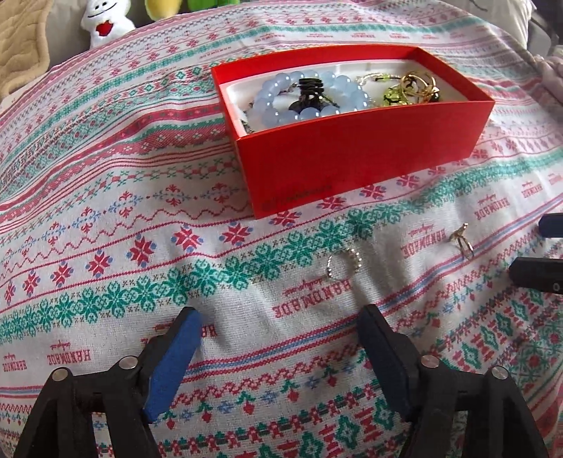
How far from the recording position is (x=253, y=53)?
22.5 centimetres

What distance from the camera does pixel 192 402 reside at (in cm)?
9.0

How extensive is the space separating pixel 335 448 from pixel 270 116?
0.166 meters

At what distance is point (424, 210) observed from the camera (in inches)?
5.11

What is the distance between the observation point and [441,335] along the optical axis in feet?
0.326

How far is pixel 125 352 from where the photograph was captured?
0.322ft

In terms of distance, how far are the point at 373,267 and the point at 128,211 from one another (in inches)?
5.41

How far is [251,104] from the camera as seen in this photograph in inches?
5.61

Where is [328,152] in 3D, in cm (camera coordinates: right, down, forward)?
(2.2, -4.1, 12.0)

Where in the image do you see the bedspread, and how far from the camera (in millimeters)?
(106, 218), 127 millimeters

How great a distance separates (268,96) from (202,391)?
160 millimetres

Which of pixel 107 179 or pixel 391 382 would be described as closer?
pixel 391 382

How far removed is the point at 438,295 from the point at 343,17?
16.27 inches

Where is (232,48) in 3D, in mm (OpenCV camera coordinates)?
(-61, -230, 252)

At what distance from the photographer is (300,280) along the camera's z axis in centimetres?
12.5

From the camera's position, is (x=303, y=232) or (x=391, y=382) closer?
(x=391, y=382)

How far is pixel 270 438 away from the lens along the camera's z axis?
0.272 feet

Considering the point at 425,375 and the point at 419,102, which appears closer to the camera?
the point at 425,375

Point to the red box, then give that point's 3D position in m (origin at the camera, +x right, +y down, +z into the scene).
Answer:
(352, 166), at (0.038, -0.038, 0.133)
